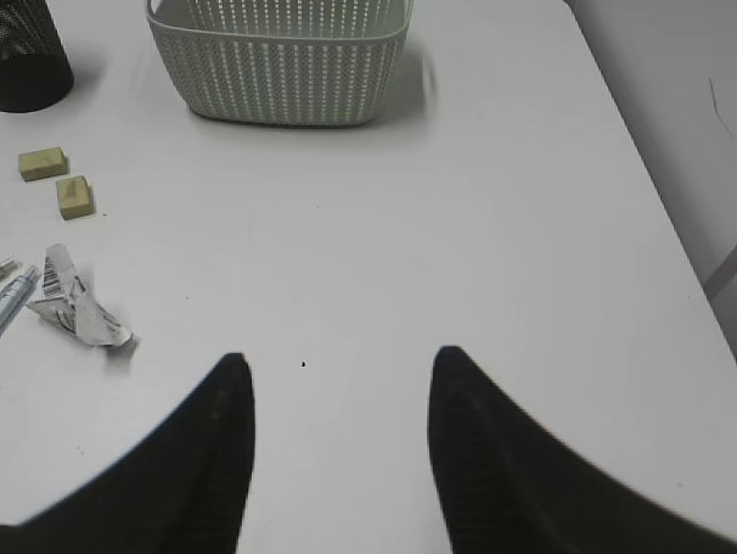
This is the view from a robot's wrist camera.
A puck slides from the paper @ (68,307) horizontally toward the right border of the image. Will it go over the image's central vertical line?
Yes.
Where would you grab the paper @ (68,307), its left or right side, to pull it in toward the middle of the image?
Right.
